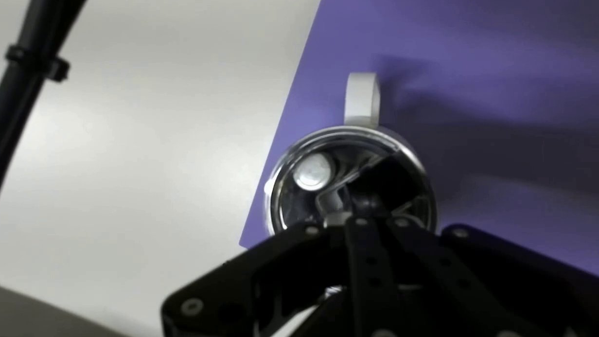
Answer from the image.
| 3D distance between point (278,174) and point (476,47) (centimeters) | 16.6 |
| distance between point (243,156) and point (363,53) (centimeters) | 12.6 |
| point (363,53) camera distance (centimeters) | 26.2 |
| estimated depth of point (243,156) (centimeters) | 29.9 |
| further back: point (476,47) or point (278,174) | point (476,47) |
